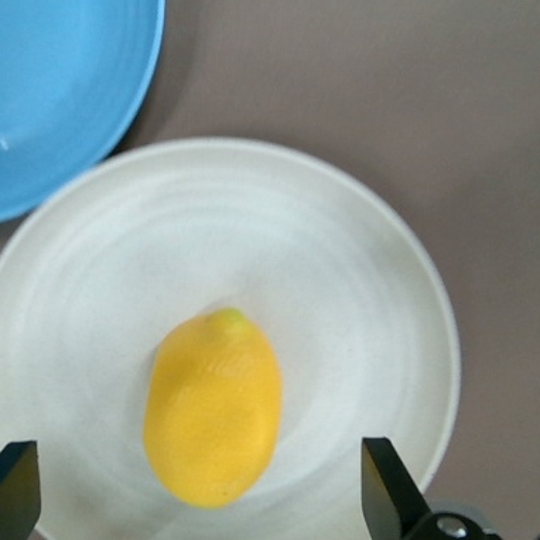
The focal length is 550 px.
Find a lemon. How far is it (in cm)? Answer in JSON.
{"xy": [215, 389], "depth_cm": 21.6}
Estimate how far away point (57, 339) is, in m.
0.251
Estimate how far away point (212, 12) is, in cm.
25.0
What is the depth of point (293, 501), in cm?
26.3
